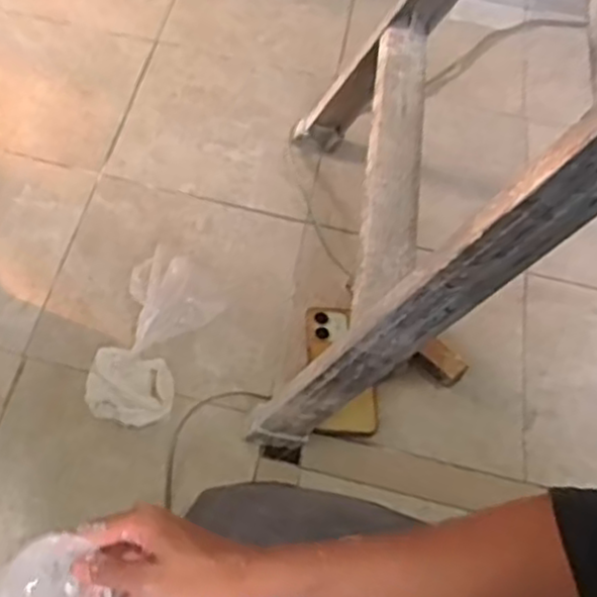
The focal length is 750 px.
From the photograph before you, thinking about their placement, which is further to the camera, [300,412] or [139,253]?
[139,253]

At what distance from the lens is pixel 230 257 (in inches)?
38.17

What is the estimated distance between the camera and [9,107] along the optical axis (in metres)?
1.039

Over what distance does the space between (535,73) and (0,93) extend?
0.833 meters

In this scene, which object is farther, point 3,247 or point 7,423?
point 3,247

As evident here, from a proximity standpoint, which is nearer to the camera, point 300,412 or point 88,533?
point 88,533

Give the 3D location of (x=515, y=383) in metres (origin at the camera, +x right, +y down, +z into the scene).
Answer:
(0.254, 0.102, 0.951)

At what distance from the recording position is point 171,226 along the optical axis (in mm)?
988

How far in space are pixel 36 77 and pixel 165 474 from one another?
646 millimetres

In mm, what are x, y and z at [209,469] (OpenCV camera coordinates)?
(-101, 191, 829)

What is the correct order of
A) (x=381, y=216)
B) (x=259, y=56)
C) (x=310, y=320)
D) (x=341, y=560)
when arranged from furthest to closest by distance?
(x=259, y=56)
(x=310, y=320)
(x=381, y=216)
(x=341, y=560)

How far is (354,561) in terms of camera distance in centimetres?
49.1

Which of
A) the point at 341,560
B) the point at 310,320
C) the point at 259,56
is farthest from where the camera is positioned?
the point at 259,56

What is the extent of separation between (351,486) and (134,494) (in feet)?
0.782

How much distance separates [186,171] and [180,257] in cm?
16.8

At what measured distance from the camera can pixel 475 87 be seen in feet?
3.891

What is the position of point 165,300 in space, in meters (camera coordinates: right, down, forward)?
(-0.162, 0.003, 0.884)

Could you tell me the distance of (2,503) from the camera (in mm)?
756

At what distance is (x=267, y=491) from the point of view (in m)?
0.698

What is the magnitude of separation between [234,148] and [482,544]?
722 mm

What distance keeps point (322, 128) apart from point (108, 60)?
360mm

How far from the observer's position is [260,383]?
880mm

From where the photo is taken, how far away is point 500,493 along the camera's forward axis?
2.867 ft
